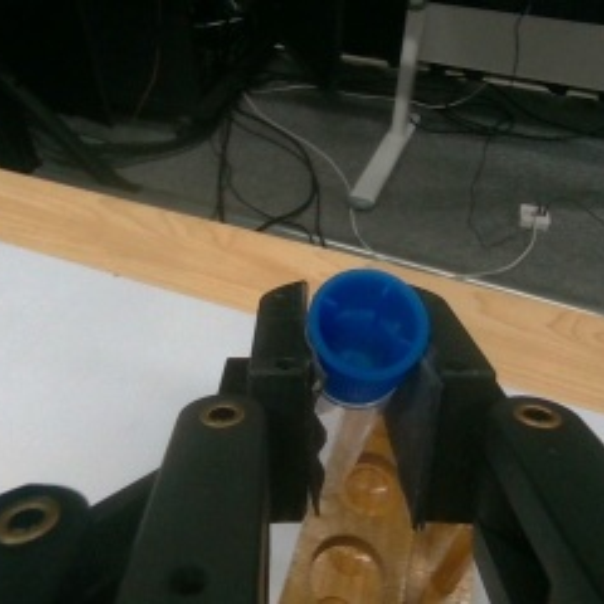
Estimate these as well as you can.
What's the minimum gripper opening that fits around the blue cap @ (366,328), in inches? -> Roughly 0.7 inches
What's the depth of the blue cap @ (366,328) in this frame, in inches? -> Roughly 3.8 inches
